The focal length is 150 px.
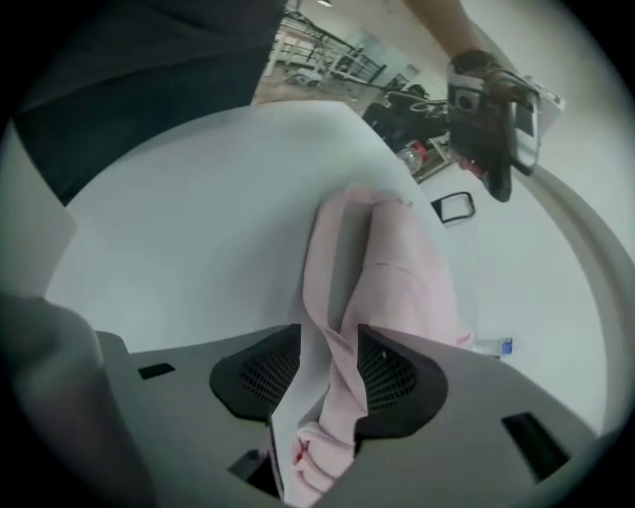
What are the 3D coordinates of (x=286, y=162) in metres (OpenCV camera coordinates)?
(-0.041, -0.119, 0.179)

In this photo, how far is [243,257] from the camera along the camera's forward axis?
0.423ft

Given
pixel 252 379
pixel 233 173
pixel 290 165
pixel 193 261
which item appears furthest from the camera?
pixel 290 165

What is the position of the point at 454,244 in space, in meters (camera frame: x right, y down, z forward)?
(0.440, -0.029, 0.383)

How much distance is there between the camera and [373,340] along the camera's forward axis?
0.084 m

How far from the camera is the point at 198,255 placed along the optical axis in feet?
0.364

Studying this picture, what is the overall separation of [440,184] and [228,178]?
2153mm

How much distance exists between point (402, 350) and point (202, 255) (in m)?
0.157

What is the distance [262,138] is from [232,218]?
0.130 meters

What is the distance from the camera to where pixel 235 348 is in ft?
0.226

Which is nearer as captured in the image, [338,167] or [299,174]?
[299,174]

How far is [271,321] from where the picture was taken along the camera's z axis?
12.8cm

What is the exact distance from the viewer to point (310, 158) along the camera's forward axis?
199 millimetres

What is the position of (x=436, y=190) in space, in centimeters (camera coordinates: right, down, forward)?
(140.4, -75.2, 142.5)

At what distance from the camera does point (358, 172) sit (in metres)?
0.237

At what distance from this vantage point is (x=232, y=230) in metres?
0.131

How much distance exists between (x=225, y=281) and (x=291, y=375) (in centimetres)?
9.3

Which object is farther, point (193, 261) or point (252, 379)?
point (193, 261)

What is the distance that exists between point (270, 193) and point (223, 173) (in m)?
0.057

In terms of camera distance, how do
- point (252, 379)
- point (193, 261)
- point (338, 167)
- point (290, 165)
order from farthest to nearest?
point (338, 167) → point (290, 165) → point (193, 261) → point (252, 379)

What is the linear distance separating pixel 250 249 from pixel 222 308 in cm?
5.6

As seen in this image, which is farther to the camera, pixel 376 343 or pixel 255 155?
pixel 255 155

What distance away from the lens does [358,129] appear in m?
0.299
